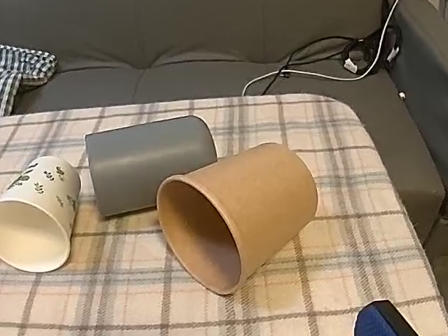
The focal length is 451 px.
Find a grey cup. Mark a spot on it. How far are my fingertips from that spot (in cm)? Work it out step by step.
Where the fingertips would meet: at (173, 293), depth ~ 12.9 cm
Grey cup: at (149, 163), depth ~ 35.7 cm
Forward = object depth - fingertip depth = 35.7 - 12.9 = 22.8 cm
Right of the fingertips ~ -1.7 cm
Down from the fingertips ~ -4.1 cm
Distance = sqrt(forward**2 + right**2 + down**2) = sqrt(22.8**2 + (-1.7)**2 + (-4.1)**2) = 23.2 cm
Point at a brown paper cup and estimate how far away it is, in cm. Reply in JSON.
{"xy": [237, 216], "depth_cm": 27.2}
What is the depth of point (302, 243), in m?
0.345
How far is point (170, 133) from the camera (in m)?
0.366
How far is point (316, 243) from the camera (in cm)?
34.2
